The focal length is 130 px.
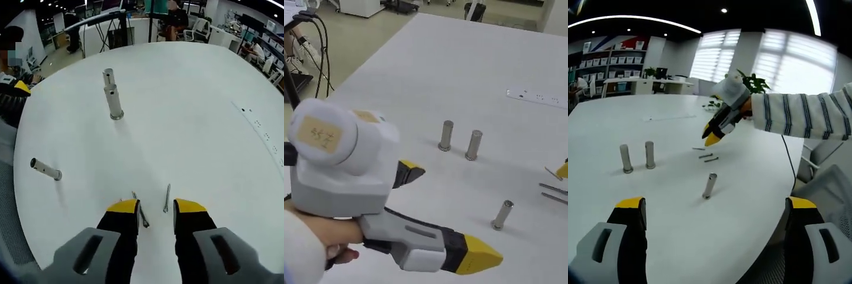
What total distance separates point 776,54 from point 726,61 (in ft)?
4.696

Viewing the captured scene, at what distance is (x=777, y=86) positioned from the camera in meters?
2.074

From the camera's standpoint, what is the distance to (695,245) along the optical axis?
0.147 m

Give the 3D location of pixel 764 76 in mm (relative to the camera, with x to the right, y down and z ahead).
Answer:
(1139, -1396, 2201)

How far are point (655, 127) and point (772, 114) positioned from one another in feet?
1.328

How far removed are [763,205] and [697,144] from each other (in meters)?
0.277

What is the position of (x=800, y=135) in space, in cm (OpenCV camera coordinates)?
(22.6, -1.8, 25.4)

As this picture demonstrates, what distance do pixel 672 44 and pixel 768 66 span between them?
15.247 feet

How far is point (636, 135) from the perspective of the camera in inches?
14.68

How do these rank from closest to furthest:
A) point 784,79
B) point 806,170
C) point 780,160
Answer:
point 780,160 → point 806,170 → point 784,79

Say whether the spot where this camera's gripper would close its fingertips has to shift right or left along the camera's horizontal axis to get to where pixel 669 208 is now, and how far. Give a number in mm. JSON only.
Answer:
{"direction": "left", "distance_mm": 81}

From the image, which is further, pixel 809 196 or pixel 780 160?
pixel 780 160

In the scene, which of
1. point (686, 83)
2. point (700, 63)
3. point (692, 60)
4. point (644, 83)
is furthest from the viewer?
point (692, 60)

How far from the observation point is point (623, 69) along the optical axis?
335.7 cm

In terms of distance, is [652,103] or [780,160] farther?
[652,103]

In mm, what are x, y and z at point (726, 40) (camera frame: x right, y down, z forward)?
(443, -2903, 2727)

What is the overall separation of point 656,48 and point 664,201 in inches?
231.01

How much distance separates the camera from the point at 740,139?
552 mm

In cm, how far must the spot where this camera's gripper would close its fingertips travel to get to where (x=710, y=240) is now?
11.1

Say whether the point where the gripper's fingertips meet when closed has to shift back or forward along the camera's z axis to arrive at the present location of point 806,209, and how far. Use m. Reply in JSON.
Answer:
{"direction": "back", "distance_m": 0.048}

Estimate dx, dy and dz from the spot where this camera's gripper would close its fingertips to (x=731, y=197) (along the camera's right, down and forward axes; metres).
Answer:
(0.040, 0.062, 0.141)

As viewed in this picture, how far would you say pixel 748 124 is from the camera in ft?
2.709

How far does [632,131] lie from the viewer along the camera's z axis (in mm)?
385

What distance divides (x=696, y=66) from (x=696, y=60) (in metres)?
0.275

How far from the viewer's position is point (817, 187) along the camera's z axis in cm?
22.8

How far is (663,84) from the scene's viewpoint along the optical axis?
11.918 ft

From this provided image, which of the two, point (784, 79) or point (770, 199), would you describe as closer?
point (770, 199)
